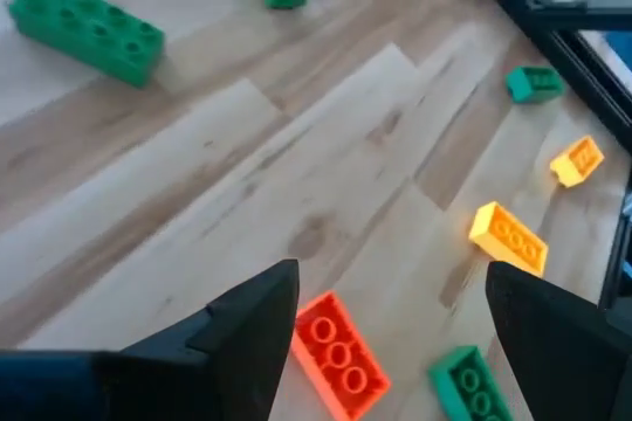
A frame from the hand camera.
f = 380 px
From the viewpoint of someone facing the lens, which side is the green block at column 83, row 27 on when compared to the orange block at column 332, row 352, left or right?
Right
If the only one of the green brick at column 533, row 82 and the orange block at column 332, row 352 left unmoved is the one nearest the lens, is the orange block at column 332, row 352 left unmoved?
Yes
Suppose the picture is reflected across a vertical line. Would the green brick at column 533, row 82 then sit to the left or right of the orange block at column 332, row 352?
Left
Suppose a radar at the camera lens pinged once. Would the echo off the green block at column 83, row 27 arrive before the echo off the green brick at column 533, row 82?
Yes
In top-left-origin pixel coordinates, would checking whether the y of the orange block at column 332, row 352 exceeds the y of the green block at column 83, row 27 return true?
Yes
If the image were wrongly displayed as its mirror image, which way would one look from the green brick at column 533, row 82 to find the green block at column 83, row 27, right or left?
Right
